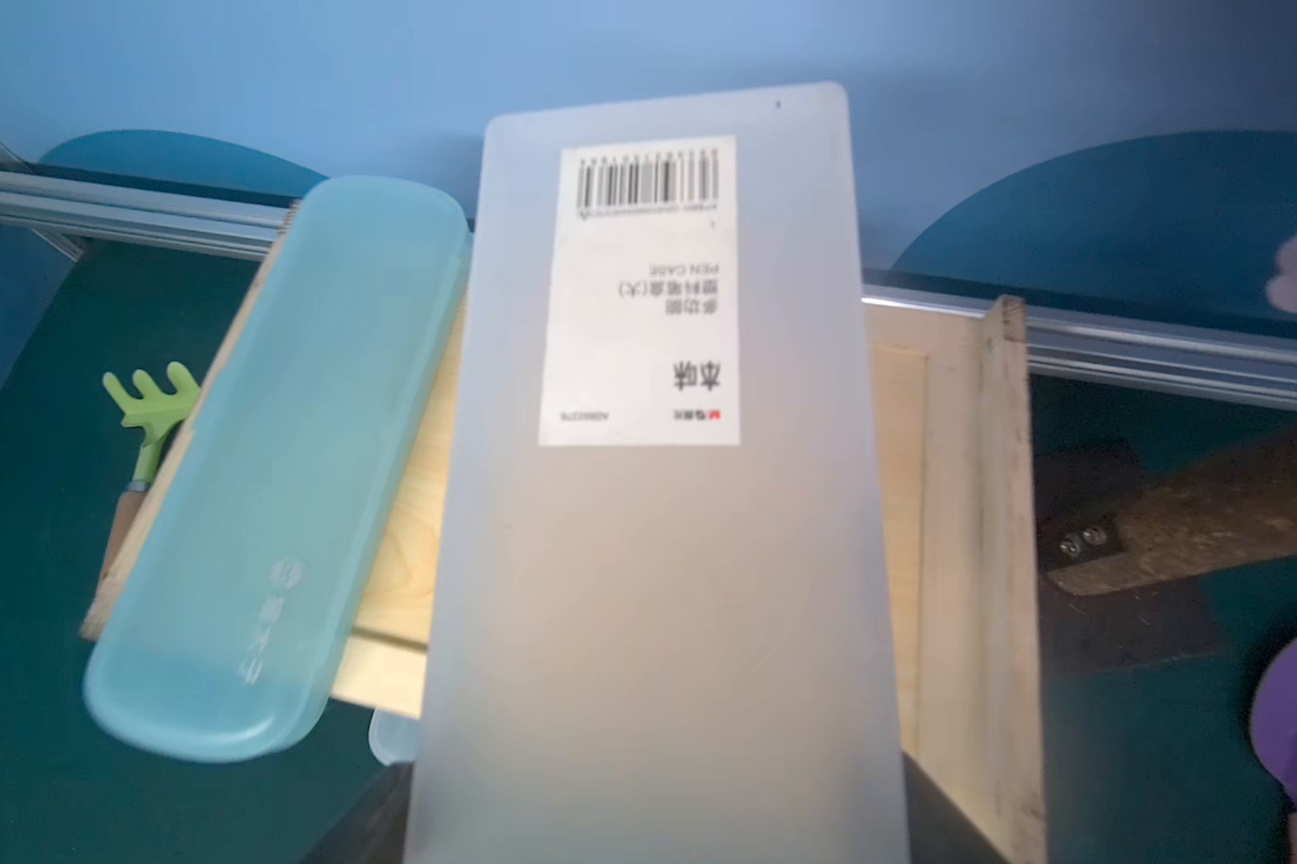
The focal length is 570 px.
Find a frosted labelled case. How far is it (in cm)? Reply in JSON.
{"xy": [658, 813], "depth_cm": 8.1}
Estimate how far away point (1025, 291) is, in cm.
39.1
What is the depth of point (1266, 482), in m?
0.250
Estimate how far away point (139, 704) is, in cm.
17.9
